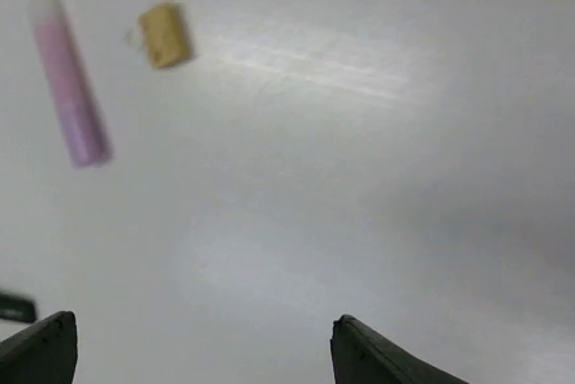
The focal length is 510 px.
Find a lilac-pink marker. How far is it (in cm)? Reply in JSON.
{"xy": [82, 126], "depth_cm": 36.0}
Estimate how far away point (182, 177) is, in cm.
34.5
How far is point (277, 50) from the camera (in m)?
0.285
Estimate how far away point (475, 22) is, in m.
0.235
